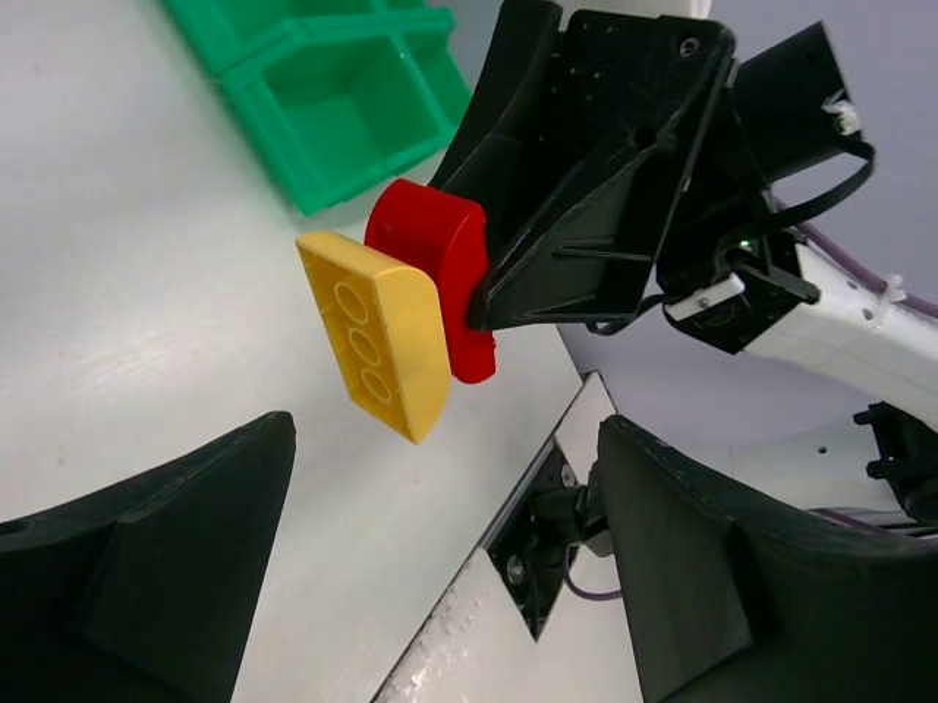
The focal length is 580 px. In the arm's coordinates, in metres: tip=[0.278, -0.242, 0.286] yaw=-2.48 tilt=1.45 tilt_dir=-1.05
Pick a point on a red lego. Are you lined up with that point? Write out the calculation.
Red lego: at (434, 267)
Going straight down, the gripper lands at: (70, 542)
Offset right in the picture ≈ -0.016 m (as if seen from straight overhead; perspective puts the point's pixel right of the landing spot)
Offset up in the picture ≈ 0.036 m
Picture right, in the arm's axes = (cos(yaw), sin(yaw)) = (cos(-2.48), sin(-2.48)) = (-0.789, -0.614)
Picture up, in the arm's axes = (-sin(yaw), cos(yaw)) = (0.614, -0.789)
Move = offset right × picture right + offset up × picture up = -0.016 × (-0.789, -0.614) + 0.036 × (0.614, -0.789) = (0.035, -0.019) m
New position = tip + move = (0.278, -0.242) + (0.035, -0.019) = (0.313, -0.261) m
Length of the move = √(0.035² + (-0.019)²) = 0.040 m
Lined up (within 0.02 m)? 0.040 ≥ 0.02, so no
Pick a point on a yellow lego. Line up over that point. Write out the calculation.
Yellow lego: at (371, 334)
Going straight down, the gripper lands at: (70, 542)
Offset right in the picture ≈ -0.020 m (as if seen from straight overhead; perspective puts the point's pixel right of the landing spot)
Offset up in the picture ≈ 0.020 m
Picture right, in the arm's axes = (cos(yaw), sin(yaw)) = (cos(-2.48), sin(-2.48)) = (-0.789, -0.614)
Picture up, in the arm's axes = (-sin(yaw), cos(yaw)) = (0.614, -0.789)
Move = offset right × picture right + offset up × picture up = -0.020 × (-0.789, -0.614) + 0.020 × (0.614, -0.789) = (0.028, -0.004) m
New position = tip + move = (0.278, -0.242) + (0.028, -0.004) = (0.306, -0.246) m
Length of the move = √(0.028² + (-0.004)²) = 0.028 m
Already lined up (within 0.02 m)? 0.028 ≥ 0.02, so no
